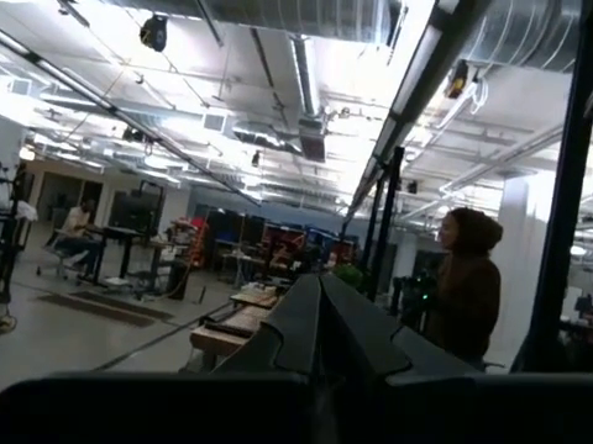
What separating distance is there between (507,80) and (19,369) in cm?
447.1

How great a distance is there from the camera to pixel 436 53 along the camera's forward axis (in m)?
1.905

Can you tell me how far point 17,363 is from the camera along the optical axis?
289.1cm

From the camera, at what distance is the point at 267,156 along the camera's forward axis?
560.3 centimetres

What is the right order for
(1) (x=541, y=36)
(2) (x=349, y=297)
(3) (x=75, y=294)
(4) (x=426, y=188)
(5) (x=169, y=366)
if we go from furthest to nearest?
(4) (x=426, y=188), (3) (x=75, y=294), (5) (x=169, y=366), (1) (x=541, y=36), (2) (x=349, y=297)

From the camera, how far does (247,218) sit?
558.7cm

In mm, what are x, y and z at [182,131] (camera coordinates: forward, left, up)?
(5471, 1573, 1246)

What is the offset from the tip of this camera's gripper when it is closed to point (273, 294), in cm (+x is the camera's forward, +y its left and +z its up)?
(226.9, 14.5, -41.1)

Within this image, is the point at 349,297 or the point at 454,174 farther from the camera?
the point at 454,174

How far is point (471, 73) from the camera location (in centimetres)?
343.3

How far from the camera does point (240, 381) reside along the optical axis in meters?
0.035

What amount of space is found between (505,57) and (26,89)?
5373 millimetres

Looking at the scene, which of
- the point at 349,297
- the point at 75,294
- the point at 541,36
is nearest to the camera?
the point at 349,297

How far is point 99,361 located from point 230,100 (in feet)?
10.920

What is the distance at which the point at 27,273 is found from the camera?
524.0 centimetres

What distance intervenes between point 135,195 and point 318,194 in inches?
97.89

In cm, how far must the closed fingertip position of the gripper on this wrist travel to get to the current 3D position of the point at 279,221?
550.5

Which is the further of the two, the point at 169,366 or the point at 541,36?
the point at 169,366

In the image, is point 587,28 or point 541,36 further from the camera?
point 541,36

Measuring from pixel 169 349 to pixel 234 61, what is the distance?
9.673 ft

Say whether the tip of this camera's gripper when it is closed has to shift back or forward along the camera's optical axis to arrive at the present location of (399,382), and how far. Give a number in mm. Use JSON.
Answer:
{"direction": "back", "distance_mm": 55}

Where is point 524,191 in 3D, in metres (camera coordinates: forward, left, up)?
(4.362, -2.471, 0.327)

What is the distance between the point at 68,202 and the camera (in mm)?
5197

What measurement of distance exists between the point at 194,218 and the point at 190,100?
5.219ft

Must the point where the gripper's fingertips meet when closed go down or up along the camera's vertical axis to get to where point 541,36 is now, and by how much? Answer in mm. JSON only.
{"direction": "up", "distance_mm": 998}

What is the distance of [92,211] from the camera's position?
522.6 centimetres

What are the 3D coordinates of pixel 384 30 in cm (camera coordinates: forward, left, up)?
(228.0, -50.1, 109.1)
